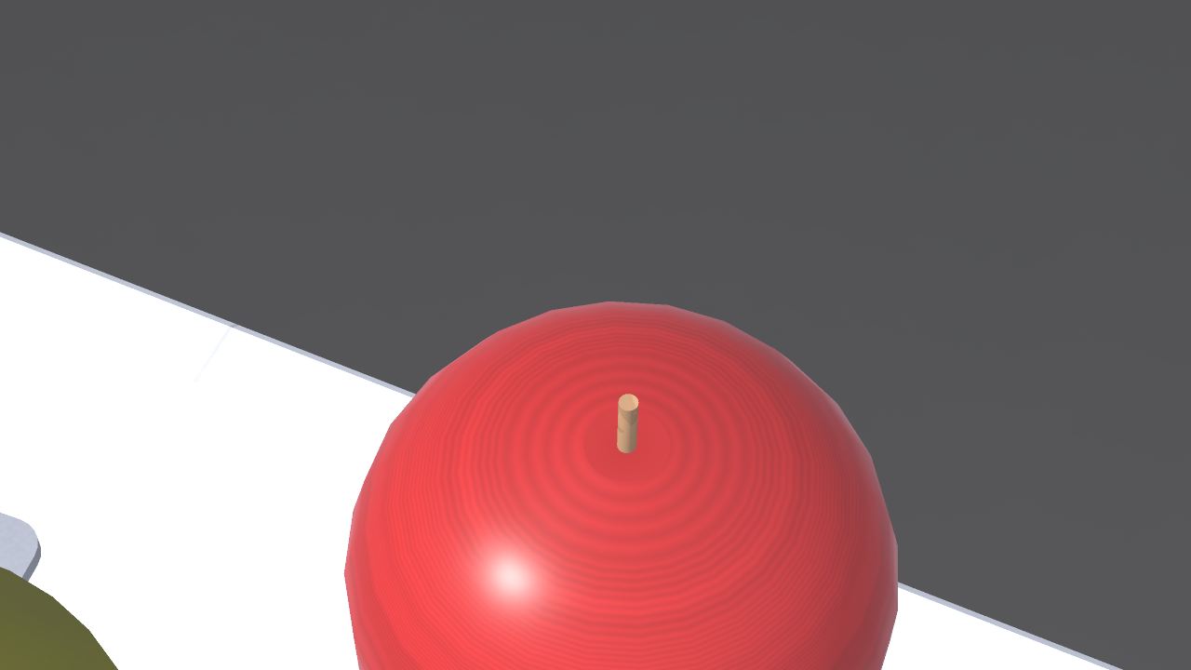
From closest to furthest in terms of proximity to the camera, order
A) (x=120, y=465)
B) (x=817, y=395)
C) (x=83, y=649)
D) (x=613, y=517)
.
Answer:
1. (x=83, y=649)
2. (x=613, y=517)
3. (x=817, y=395)
4. (x=120, y=465)

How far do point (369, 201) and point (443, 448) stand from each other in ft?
3.23

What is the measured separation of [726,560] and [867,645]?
0.03 metres

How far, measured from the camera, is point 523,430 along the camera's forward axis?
302 mm

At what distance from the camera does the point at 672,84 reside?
52.32 inches

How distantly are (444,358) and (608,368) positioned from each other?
0.92 m

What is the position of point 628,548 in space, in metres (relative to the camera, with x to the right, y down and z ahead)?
(0.004, 0.027, 0.293)

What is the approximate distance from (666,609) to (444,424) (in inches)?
1.59

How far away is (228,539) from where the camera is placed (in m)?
0.37

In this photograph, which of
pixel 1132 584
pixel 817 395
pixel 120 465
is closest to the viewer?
pixel 817 395

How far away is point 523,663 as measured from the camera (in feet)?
0.96

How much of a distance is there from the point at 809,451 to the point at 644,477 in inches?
0.95

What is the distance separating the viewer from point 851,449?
315 millimetres

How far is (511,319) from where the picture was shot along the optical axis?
4.062 ft

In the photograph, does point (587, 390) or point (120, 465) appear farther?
point (120, 465)

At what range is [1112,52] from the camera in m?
1.34

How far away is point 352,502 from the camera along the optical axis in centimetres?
37.6

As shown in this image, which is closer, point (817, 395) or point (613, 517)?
point (613, 517)

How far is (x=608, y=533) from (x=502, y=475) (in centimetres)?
1.6

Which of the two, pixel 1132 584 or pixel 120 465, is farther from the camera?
pixel 1132 584

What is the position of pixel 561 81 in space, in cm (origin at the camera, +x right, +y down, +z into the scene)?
(-1.9, -14.4, 132.9)

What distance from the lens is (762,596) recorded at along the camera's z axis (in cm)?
29.5

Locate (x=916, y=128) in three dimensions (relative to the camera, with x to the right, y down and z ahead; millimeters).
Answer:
(180, -116, 1313)
